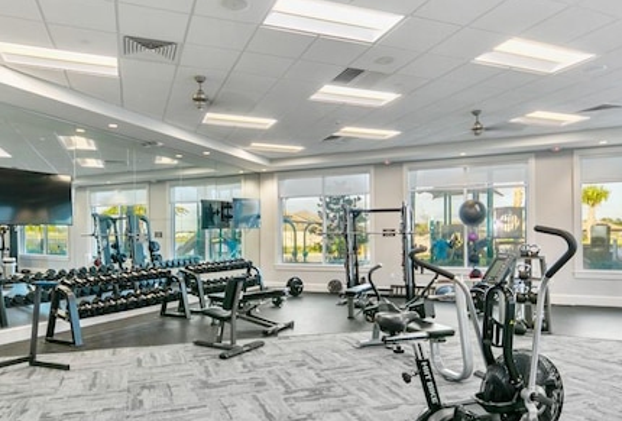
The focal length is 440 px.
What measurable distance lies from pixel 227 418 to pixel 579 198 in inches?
307

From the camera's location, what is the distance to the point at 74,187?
242 inches

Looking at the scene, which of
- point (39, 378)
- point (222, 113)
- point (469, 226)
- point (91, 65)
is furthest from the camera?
point (469, 226)

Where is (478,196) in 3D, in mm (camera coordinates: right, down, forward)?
(3359, -271, 9106)

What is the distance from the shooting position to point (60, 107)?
5.34m

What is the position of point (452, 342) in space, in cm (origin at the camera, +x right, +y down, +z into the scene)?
(166, 156, 518)

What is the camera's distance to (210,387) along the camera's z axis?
3491mm

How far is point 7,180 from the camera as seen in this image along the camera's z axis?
4.48 m

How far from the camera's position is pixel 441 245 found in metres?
9.34

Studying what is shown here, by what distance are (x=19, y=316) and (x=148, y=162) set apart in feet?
10.7

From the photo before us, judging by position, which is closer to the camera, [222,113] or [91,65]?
[91,65]

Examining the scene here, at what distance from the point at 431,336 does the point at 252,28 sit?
2938 mm

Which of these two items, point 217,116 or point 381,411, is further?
point 217,116

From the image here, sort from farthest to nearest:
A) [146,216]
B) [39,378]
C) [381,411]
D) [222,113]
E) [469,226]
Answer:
[469,226] → [146,216] → [222,113] → [39,378] → [381,411]

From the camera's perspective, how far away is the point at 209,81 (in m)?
5.07

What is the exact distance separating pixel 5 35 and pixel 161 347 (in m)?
3.36

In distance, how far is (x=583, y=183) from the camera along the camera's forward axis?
27.3 feet

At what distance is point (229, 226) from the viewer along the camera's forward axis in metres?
8.87

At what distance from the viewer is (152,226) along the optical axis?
7.84 m

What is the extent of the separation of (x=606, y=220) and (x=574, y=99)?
3323mm

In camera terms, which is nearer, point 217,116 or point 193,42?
point 193,42

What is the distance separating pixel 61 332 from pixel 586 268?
8.75 meters

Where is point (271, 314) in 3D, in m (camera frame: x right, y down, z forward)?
(-0.65, 1.69, 6.96)
